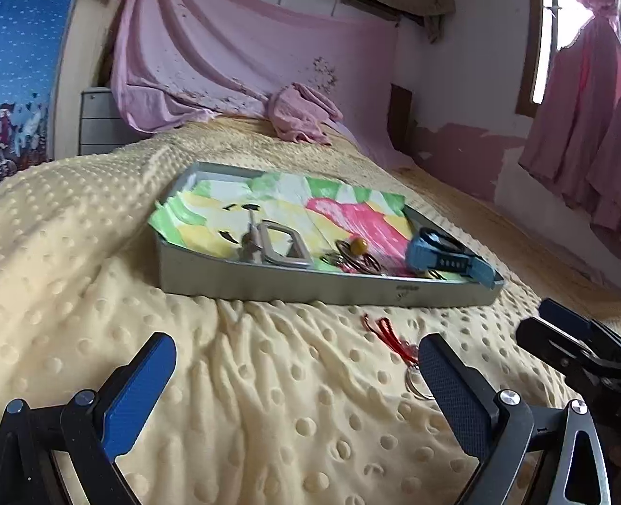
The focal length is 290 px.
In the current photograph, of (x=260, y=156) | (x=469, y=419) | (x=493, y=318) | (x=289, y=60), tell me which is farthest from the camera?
(x=289, y=60)

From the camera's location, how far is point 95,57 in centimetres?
87.3

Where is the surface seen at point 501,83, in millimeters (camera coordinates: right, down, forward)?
(970, -841, 1048)

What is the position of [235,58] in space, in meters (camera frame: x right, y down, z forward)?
(-0.392, -1.051, 1.288)

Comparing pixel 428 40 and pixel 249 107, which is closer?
pixel 249 107

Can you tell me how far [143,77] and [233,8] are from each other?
69.8 cm

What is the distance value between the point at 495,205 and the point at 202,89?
4.839 ft

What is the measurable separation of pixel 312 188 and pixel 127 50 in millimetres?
1342

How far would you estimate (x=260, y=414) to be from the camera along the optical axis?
119 mm

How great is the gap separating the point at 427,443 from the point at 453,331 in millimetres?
116

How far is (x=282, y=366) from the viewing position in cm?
14.8

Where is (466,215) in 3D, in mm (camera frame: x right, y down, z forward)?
(583, -137, 971)

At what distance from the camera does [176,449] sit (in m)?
0.090

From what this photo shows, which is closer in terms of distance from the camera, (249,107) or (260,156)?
(260,156)

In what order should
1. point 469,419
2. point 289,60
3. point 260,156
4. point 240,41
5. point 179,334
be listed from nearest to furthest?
point 469,419 < point 179,334 < point 260,156 < point 240,41 < point 289,60

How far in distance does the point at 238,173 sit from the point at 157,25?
140.2cm

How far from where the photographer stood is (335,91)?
5.111 feet

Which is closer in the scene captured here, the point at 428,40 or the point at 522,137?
the point at 522,137

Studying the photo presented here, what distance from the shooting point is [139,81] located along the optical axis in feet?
3.235

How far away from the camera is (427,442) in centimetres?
12.7

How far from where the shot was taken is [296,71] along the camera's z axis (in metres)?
1.452

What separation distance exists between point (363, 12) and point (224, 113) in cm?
121.4

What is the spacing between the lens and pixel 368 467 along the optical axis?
112 millimetres
